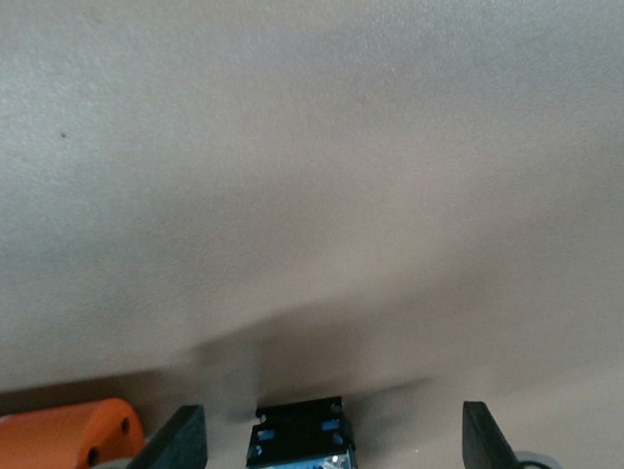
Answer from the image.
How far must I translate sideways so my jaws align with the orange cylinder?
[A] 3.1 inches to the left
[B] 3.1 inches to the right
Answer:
[A] 3.1 inches to the left
